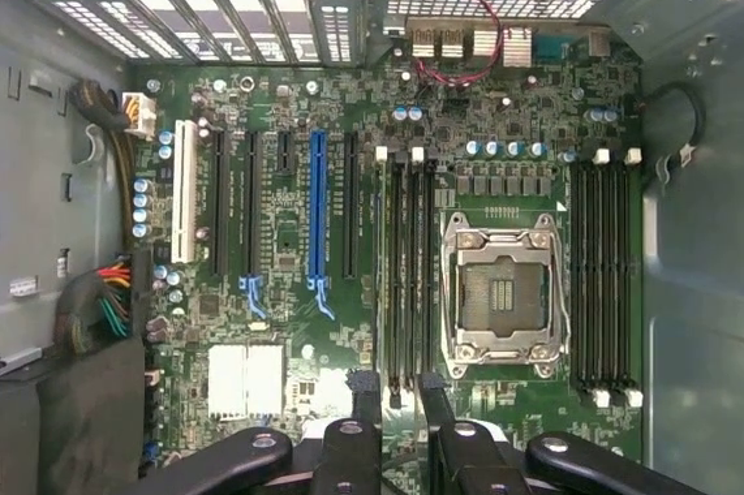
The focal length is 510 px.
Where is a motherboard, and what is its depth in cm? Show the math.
Pixel: (344, 220)
Opposite edges: (154, 257), (639, 252)
Apparent size = √((639 − 154)² + (257 − 252)²) = 485 px
True size ≈ 30.8 cm
Depth = focal length × true size / apparent size = 510 × 30.8 / 485 = 32.4 cm
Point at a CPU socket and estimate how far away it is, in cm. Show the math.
Pixel: (504, 309)
Opposite edges: (504, 229), (504, 362)
Apparent size = 362 − 229 = 133 px
True size ≈ 8.3 cm
Depth = focal length × true size / apparent size = 510 × 8.3 / 133 = 31.8 cm
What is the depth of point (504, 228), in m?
0.33
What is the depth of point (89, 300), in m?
0.26
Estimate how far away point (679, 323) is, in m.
0.29
